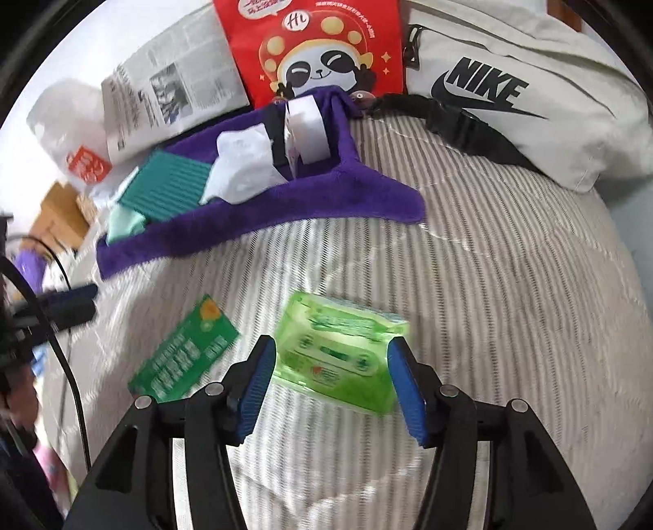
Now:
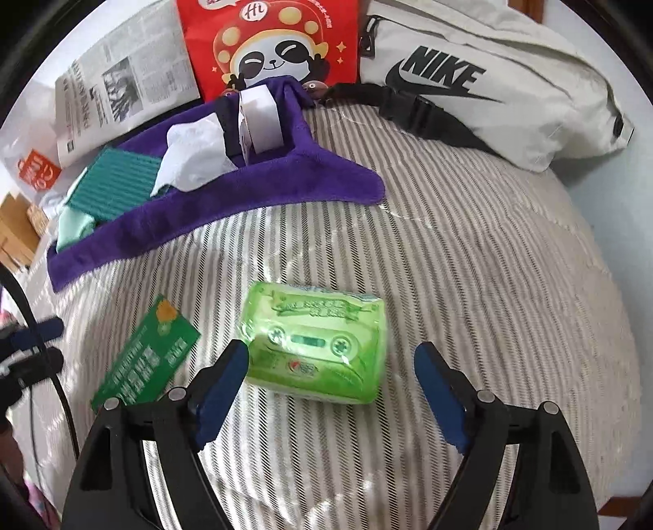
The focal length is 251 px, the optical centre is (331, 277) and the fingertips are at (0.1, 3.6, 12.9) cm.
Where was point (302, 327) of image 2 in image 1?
[331, 341]
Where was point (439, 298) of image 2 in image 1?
[467, 322]
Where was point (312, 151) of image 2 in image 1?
[356, 170]
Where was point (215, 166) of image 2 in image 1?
[263, 177]
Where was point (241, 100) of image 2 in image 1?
[287, 112]
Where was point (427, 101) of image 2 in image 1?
[472, 115]
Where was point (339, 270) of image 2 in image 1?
[375, 287]
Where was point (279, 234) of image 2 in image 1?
[321, 247]
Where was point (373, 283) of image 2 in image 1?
[405, 303]
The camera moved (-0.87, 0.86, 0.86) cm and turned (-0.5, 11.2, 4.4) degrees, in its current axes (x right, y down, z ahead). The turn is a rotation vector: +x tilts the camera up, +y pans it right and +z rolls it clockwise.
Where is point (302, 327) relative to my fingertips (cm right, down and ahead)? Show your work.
Match in image 1: (331, 341)
Lens distortion: small
Corrected for the turn = (331, 341) rotated by (0.5, -11.2, -4.4) degrees = (286, 341)
Shift in x = 286 - 302 = -16 px
Pixels from centre = 286 - 331 = -45 px
Depth = (focal length × move right - pixels from centre × move ahead) / shift = (251 × (-0.87) - (-45) × 0.86) / (-16) = (-218.37 - (-38.7)) / (-16) = -179.67 / (-16) = 11.2 cm
Right of the camera = (x - centre x) × depth / focal length = (302 - 331) × 11.2 / 251 = -1.3 cm
Down from the camera = (y - centre y) × depth / focal length = (327 - 277) × 11.2 / 251 = 2.2 cm
Offset = (right, down, depth) - fingertips = (-1.3, 2.2, 11.2) - (0.1, 3.6, 12.9) = (-1.4, -1.4, -1.7) cm
Between the fingers? maybe
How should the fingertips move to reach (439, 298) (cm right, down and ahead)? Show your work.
Match in image 1: (467, 322)
Lens distortion: too large to triangulate
Depth by eye ≈ 14.6 cm
Right of the camera ≈ 6.7 cm
Down from the camera ≈ 1.3 cm
Offset = (right, down, depth) - fingertips = (6.7, 1.3, 14.6) - (0.1, 3.6, 12.9) = (6.6, -2.3, 1.7) cm
Between the fingers? no
